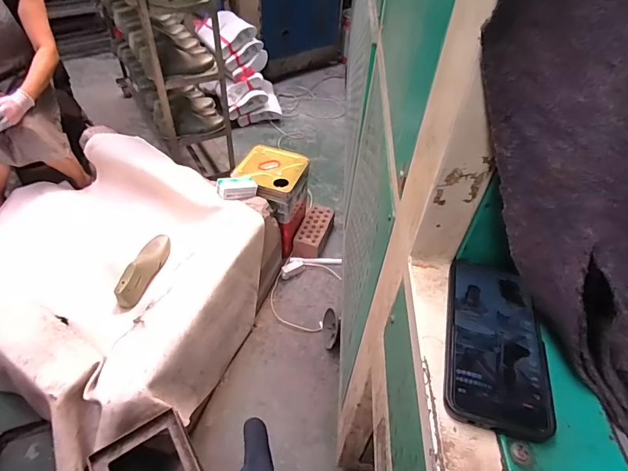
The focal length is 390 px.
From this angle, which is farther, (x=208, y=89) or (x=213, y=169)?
(x=208, y=89)

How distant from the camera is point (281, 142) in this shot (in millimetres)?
2151

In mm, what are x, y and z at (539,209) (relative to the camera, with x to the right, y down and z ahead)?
(171, -20, 298)

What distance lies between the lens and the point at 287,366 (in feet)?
4.207

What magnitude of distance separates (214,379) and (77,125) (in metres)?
1.193

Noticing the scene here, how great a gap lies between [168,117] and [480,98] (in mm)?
1445

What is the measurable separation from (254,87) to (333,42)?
823 millimetres

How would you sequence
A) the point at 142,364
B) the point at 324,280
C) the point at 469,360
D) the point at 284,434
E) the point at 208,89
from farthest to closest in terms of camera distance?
the point at 208,89
the point at 324,280
the point at 284,434
the point at 142,364
the point at 469,360

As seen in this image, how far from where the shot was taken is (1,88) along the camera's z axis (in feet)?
4.669

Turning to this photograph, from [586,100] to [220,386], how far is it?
3.930ft

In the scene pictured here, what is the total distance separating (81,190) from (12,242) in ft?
1.391

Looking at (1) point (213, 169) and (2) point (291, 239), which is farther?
(1) point (213, 169)

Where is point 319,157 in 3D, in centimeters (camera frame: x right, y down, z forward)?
(2.7, -40.7, 205.9)

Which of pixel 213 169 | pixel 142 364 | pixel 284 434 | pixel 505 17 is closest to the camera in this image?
pixel 505 17

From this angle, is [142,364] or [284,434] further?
[284,434]

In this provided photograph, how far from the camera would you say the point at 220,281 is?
1086 mm

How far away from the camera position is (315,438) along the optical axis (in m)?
1.131

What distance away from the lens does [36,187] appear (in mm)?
1572

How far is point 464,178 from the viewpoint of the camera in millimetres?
347

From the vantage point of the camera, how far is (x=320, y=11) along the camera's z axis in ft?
8.082

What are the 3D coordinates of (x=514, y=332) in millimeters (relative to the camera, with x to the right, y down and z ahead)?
(180, 87, 352)

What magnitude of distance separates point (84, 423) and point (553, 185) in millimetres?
1011

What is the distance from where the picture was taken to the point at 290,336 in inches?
53.43
